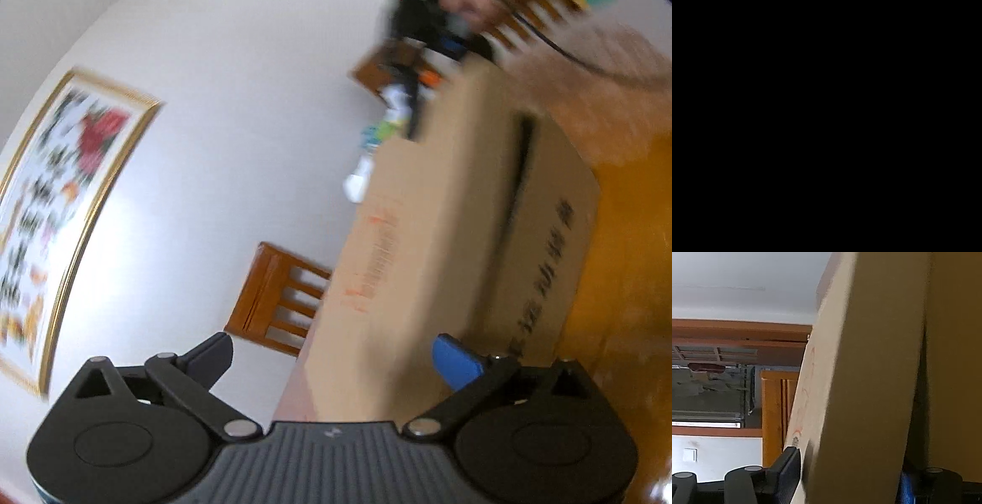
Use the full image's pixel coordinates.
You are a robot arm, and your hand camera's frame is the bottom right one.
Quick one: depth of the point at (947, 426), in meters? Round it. Roughly 0.14 m.
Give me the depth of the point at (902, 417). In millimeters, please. I'd say 106 mm.
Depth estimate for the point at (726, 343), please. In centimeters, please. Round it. Close to 253 cm.
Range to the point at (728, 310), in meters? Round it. I'd estimate 2.31 m.
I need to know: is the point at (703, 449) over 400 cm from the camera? no
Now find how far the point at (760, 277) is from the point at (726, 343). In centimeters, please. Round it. 83 cm or so.
